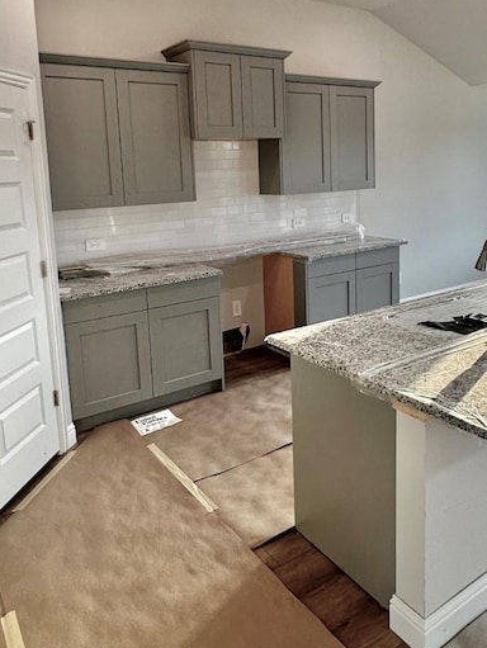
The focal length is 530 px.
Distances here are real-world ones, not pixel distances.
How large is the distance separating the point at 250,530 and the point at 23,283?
162 cm

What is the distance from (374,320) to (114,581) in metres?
1.49

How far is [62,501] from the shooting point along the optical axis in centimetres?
286

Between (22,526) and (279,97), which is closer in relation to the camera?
(22,526)

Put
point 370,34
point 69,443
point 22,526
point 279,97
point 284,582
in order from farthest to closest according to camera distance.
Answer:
1. point 370,34
2. point 279,97
3. point 69,443
4. point 22,526
5. point 284,582

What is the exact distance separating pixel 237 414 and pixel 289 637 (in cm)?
169

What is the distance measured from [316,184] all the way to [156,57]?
1.62m

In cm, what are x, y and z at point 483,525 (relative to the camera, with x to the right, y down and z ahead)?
(84, 69, 192)

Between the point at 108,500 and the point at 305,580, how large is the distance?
1.09 metres

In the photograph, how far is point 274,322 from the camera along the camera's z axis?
4649 millimetres

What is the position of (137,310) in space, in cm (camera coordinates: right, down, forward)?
(-65, -11, 339)

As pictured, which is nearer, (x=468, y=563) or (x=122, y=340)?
(x=468, y=563)

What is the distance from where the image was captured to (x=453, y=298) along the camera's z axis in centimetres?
264

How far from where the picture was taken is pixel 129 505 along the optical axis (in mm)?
2780

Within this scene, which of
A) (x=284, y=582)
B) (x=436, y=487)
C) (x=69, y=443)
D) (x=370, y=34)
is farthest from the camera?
(x=370, y=34)

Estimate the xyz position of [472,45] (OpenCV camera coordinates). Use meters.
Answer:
(2.27, -2.76, 4.76)

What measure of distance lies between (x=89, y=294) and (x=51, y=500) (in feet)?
3.51

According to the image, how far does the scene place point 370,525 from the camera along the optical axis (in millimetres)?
2033

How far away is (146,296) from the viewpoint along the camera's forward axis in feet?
11.1

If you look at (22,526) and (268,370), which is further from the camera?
(268,370)

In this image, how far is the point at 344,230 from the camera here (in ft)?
16.3

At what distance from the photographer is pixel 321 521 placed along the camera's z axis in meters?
2.31

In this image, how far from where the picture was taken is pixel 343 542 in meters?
2.21
